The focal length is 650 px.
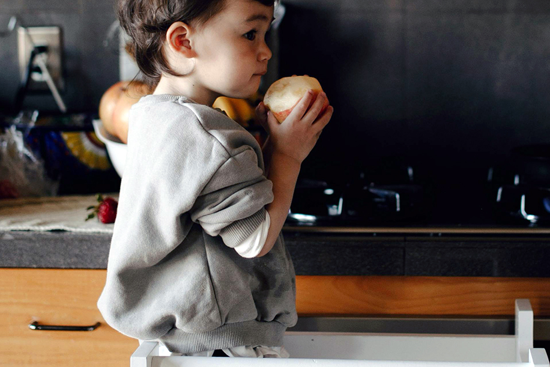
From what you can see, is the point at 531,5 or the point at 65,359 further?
the point at 531,5

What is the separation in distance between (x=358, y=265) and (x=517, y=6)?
82cm

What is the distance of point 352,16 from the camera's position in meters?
1.54

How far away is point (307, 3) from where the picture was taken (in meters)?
1.53

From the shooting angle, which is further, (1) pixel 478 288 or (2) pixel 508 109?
(2) pixel 508 109

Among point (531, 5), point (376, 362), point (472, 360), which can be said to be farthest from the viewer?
point (531, 5)

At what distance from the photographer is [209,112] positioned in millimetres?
757

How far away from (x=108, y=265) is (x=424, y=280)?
0.53 meters

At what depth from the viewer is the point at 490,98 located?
1550mm

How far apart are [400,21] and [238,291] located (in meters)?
0.95

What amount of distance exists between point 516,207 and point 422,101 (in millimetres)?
494

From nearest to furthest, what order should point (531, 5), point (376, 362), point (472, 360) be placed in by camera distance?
point (376, 362) < point (472, 360) < point (531, 5)

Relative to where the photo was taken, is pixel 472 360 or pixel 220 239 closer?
pixel 220 239

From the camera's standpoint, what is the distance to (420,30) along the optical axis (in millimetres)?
1536

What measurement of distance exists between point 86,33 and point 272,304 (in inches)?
39.1

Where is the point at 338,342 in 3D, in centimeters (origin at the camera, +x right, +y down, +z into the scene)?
(10, 25, 102)

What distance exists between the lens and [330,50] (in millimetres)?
1550

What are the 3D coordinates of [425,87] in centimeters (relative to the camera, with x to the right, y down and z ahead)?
(36, -23, 155)

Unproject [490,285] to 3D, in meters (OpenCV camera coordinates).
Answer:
(0.35, 0.16, 1.07)

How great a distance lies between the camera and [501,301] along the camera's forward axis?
3.53 feet

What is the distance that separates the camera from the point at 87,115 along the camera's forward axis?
1.53m

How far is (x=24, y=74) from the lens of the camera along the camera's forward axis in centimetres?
158

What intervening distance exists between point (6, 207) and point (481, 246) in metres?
0.89
